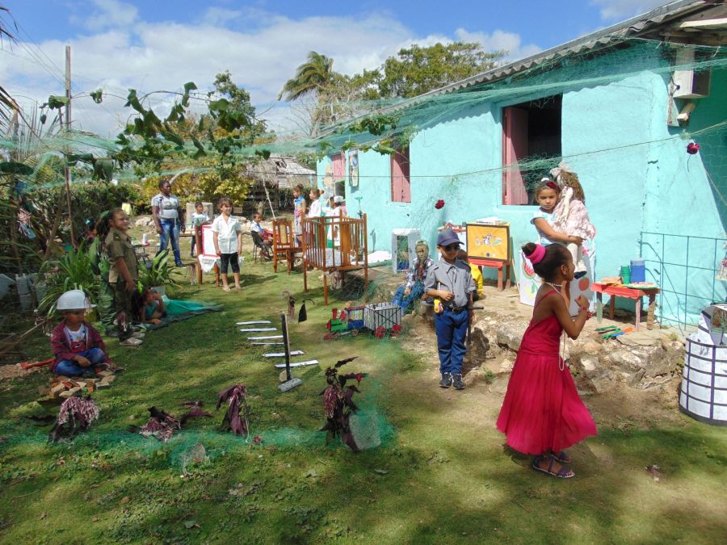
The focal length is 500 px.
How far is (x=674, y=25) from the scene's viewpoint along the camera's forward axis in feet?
16.0

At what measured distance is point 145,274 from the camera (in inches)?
321

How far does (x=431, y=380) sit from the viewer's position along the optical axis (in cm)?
492

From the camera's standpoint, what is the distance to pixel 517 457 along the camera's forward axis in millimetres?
3477

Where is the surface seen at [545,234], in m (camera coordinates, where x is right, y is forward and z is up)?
(1.69, 4.67, 0.35)

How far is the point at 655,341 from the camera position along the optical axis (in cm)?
462

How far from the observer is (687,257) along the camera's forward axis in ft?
17.8

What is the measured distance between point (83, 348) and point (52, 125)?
7.75ft

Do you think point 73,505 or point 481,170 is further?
point 481,170

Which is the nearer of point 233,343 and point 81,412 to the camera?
point 81,412

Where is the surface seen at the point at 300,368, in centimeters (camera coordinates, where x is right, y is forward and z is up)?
(-67, 537, -102)

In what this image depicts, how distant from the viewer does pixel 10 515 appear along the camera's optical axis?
9.83 feet

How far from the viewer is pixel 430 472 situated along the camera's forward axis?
3312mm

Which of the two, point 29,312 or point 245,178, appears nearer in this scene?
point 29,312

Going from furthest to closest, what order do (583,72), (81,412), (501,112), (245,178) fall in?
(245,178) > (501,112) > (583,72) > (81,412)

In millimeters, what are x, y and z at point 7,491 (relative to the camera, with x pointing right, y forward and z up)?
(-2285, 3238, -1406)

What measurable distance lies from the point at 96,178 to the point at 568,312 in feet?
13.5

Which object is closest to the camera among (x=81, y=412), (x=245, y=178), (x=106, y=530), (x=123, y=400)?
(x=106, y=530)

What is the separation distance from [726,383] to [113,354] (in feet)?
20.3

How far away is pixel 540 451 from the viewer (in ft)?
10.2

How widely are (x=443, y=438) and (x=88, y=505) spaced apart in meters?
2.38

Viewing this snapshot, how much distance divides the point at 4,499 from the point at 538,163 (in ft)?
20.4

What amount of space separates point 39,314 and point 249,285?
11.8ft
